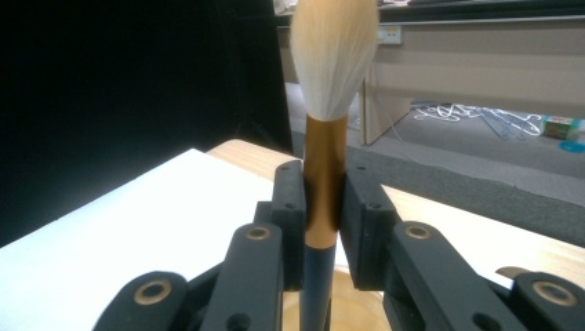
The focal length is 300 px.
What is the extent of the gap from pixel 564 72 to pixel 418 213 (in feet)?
4.102

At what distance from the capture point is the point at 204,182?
48.6cm

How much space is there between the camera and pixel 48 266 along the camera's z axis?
0.370 metres

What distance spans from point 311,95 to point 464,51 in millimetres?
1516

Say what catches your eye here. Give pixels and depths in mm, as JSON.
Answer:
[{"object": "larger brush", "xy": [326, 171], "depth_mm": 93}]

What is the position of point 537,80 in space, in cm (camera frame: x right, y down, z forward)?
(100.6, -34.8, 122.0)

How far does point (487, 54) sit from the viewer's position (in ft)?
4.164

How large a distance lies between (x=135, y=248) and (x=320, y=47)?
15.22 inches

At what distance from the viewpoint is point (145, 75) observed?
867 millimetres

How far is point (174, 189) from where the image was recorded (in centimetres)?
48.0

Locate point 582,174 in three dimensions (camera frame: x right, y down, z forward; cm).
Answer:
(137.0, 4.3, 140.5)

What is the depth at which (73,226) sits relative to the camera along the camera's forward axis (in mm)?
431

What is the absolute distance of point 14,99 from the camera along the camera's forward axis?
623 millimetres

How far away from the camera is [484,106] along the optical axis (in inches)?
54.52

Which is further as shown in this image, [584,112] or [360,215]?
[584,112]

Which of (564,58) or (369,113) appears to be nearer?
(564,58)

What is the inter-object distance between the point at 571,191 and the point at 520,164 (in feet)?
0.793

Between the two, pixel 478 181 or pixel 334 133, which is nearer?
pixel 334 133
